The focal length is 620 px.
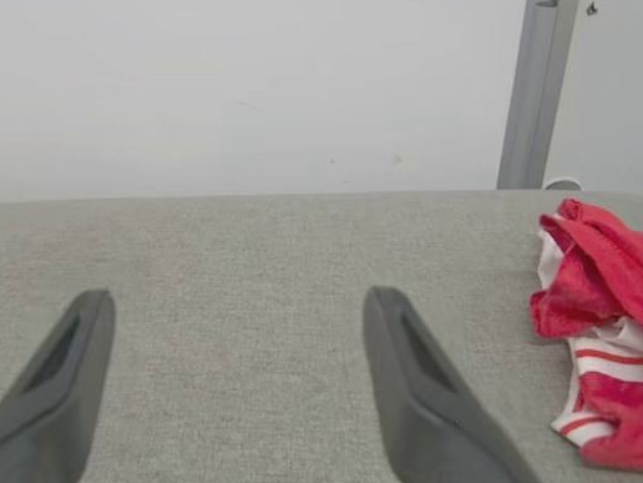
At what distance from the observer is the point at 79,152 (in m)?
0.613

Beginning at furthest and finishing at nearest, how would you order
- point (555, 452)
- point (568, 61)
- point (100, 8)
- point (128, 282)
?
1. point (568, 61)
2. point (100, 8)
3. point (128, 282)
4. point (555, 452)

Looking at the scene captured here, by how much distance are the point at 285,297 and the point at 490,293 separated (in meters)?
0.112

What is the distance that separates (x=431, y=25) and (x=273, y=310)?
36.0 centimetres

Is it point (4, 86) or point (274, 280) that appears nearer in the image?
point (274, 280)

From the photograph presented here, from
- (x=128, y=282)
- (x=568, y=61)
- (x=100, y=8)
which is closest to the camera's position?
(x=128, y=282)

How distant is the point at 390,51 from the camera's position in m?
0.587

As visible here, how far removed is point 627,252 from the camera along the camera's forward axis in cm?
30.5

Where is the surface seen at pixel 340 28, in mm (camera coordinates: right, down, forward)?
(17, -198, 572)

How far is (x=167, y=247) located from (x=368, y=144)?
0.303 m

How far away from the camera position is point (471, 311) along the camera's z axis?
13.56 inches

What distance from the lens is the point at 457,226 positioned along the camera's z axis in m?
0.425

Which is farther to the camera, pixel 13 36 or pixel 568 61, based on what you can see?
pixel 568 61

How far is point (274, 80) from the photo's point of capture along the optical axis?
592mm

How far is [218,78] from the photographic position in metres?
0.586

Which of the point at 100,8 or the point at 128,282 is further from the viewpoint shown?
the point at 100,8

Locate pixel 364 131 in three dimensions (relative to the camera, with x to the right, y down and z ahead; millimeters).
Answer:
(41, -110, 626)

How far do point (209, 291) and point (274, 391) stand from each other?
8.3 cm

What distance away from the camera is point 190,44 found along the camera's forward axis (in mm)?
566

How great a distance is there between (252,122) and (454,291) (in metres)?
0.325

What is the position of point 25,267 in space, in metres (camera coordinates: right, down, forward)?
(-0.185, 0.018, 0.365)

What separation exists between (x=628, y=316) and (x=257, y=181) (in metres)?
0.412

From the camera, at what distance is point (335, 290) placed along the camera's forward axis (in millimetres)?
353
